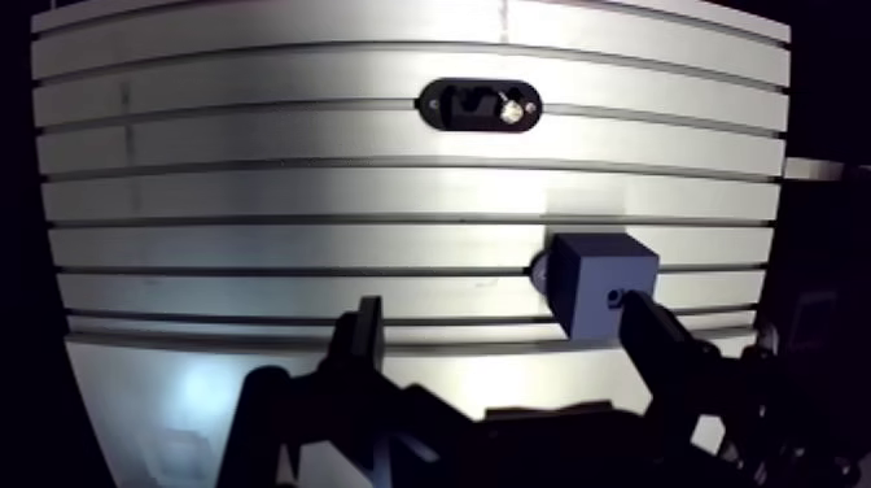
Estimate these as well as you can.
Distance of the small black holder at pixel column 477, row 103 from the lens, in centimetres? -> 39.1 cm
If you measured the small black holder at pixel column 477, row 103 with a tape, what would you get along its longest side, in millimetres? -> 108 mm
